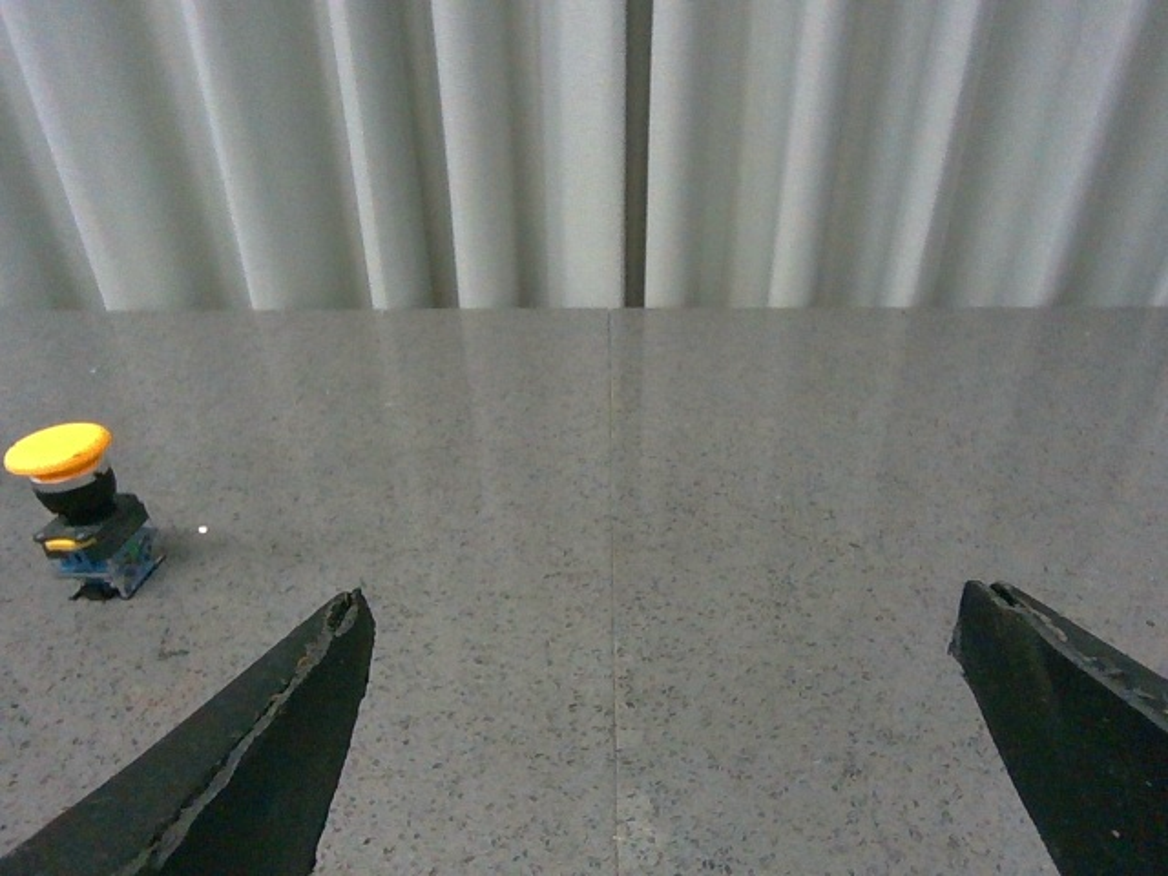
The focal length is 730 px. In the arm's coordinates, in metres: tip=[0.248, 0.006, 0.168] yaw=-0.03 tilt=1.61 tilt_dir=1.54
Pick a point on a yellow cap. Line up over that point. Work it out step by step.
Yellow cap: at (62, 451)
Spot straight below the gripper: below the image
Gap right in the image ≈ -0.237 m
Gap up in the image ≈ 0.198 m
Image right, in the arm's axes = (cos(yaw), sin(yaw)) = (cos(-0.03), sin(-0.03)) = (1.000, -0.030)
Image up, in the arm's axes = (-sin(yaw), cos(yaw)) = (0.030, 1.000)
Move = gap right * image right + gap up * image up = -0.237 * (1.000, -0.030) + 0.198 * (0.030, 1.000) = (-0.231, 0.205) m
New position = tip + move = (0.248, 0.006) + (-0.231, 0.205) = (0.017, 0.211) m
Distance to move = sqrt((-0.231)^2 + 0.205^2) = 0.309 m
Lined up already (within 0.02 m)? 0.309 >= 0.02, so no
